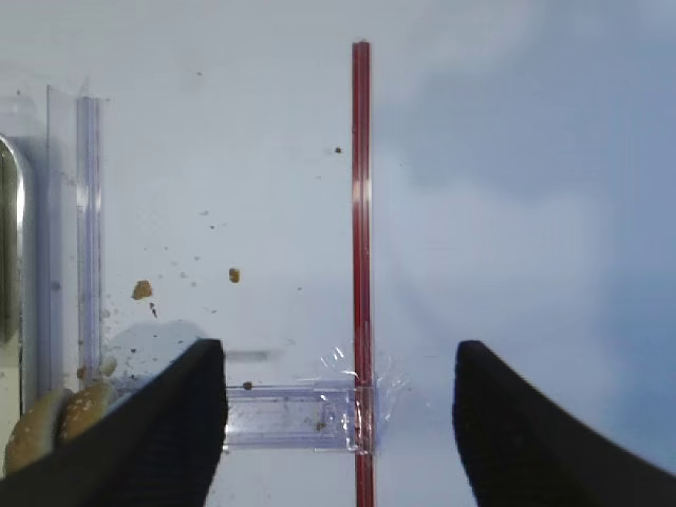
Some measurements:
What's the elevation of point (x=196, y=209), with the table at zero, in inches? 0.0 inches.
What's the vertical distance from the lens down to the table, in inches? 12.3 inches.
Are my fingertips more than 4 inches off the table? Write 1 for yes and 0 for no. 1.
